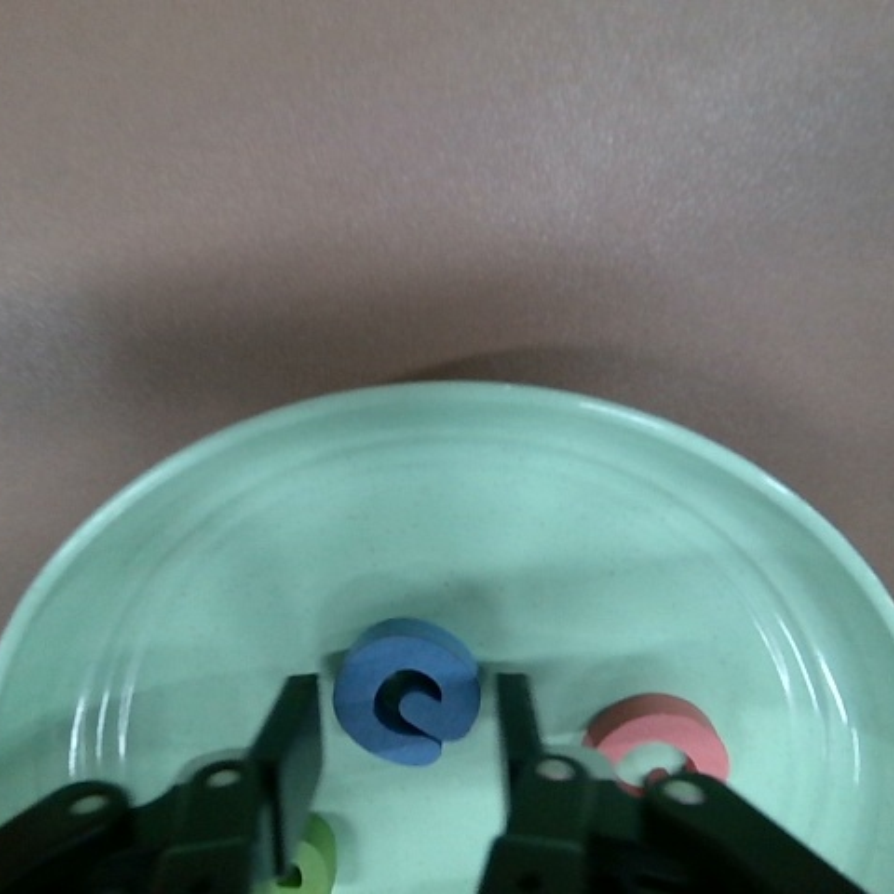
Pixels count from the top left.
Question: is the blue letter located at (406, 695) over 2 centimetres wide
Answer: yes

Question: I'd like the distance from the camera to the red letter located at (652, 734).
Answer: 15.7 centimetres

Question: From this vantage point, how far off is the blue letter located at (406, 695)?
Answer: 15.1 centimetres

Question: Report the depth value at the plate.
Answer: 15.0 centimetres

